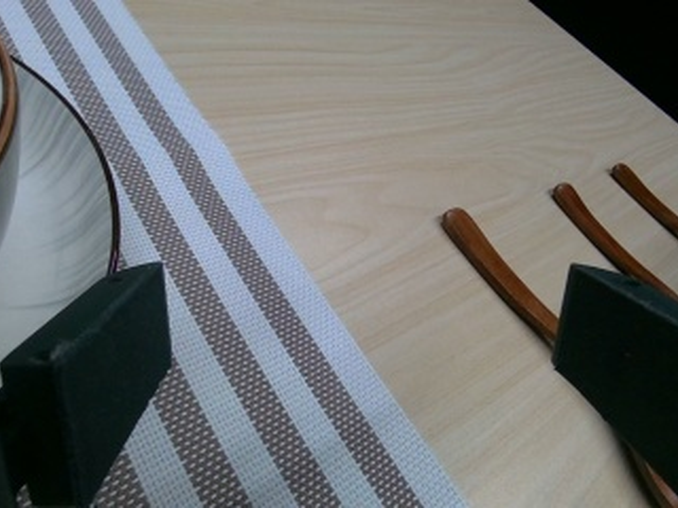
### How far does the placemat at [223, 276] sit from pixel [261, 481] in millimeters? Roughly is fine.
70 millimetres

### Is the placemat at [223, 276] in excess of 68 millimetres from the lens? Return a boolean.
True

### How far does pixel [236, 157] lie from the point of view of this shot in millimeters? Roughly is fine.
205 millimetres

